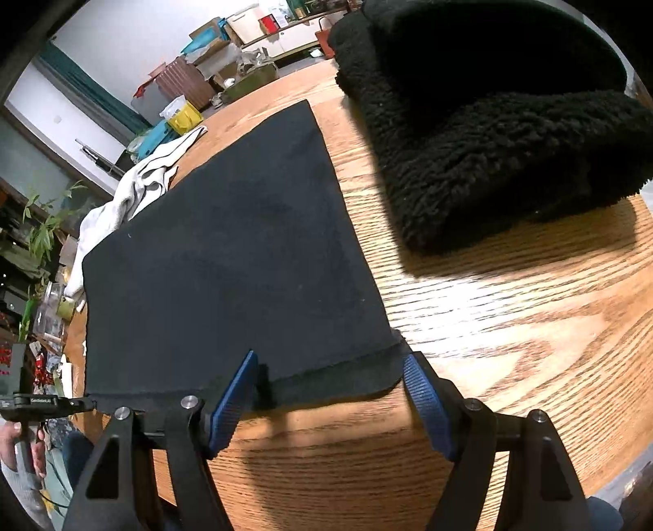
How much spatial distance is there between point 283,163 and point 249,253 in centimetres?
10.2

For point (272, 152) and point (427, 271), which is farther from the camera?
point (272, 152)

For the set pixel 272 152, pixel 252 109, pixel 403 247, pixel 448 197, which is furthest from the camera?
pixel 252 109

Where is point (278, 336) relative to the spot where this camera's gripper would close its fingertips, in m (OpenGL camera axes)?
(-0.034, -0.002, -0.038)

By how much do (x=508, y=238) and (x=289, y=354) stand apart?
0.172m

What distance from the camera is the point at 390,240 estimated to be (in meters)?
0.176

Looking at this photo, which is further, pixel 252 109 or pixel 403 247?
pixel 252 109

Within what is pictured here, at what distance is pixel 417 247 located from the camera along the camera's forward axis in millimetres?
161

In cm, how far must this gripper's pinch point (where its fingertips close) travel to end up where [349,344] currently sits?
2.4

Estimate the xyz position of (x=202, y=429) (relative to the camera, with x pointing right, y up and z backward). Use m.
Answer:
(-0.042, -0.050, -0.066)

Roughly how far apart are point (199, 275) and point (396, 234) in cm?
17.6

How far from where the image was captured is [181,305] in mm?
211

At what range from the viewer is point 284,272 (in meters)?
0.186

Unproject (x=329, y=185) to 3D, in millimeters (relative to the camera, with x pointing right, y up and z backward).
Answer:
(3, 81, -205)

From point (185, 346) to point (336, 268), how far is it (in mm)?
149

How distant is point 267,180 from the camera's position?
0.753ft

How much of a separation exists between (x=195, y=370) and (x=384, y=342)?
153mm

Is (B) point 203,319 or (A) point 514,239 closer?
(A) point 514,239

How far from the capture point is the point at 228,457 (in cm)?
15.8

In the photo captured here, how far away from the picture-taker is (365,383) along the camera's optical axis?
0.453ft

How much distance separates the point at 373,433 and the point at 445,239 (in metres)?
0.134

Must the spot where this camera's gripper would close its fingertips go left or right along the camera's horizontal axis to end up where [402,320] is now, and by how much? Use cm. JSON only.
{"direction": "right", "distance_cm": 4.7}

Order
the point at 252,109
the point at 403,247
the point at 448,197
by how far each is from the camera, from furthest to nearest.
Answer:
the point at 252,109 → the point at 403,247 → the point at 448,197

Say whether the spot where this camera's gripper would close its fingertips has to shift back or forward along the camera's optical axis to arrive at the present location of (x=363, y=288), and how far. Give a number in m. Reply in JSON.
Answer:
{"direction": "forward", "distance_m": 0.033}

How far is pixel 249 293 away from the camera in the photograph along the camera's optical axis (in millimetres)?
189

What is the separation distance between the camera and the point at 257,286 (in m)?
0.189

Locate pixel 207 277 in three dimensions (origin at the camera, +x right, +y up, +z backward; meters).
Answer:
(-0.108, 0.002, -0.210)
